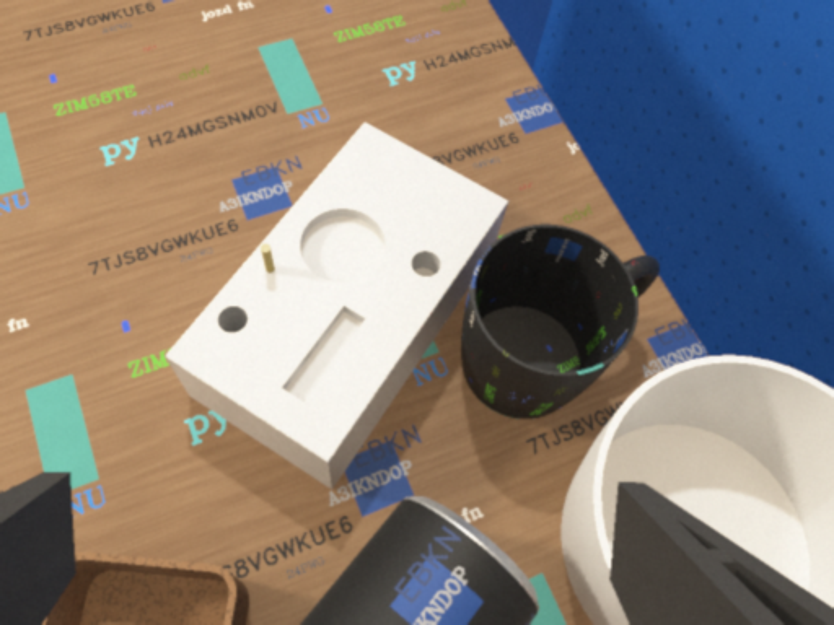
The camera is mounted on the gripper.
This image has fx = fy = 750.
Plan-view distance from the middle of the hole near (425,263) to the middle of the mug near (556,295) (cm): 6.3 cm
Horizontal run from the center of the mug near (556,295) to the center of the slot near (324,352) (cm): 10.4 cm
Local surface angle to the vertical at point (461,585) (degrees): 84 deg
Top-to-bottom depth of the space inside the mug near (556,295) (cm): 7.7 cm
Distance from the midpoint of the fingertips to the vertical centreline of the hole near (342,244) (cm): 16.7 cm
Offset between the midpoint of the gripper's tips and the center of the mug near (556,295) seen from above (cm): 15.4 cm
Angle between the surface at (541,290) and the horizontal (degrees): 84 deg
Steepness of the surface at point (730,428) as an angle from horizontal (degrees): 83 deg
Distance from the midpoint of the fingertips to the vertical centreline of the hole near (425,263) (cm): 16.0 cm
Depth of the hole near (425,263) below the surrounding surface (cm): 1.8 cm
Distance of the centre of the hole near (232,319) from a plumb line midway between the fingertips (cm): 13.9 cm
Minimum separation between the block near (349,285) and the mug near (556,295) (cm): 0.9 cm
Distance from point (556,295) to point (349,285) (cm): 11.5 cm
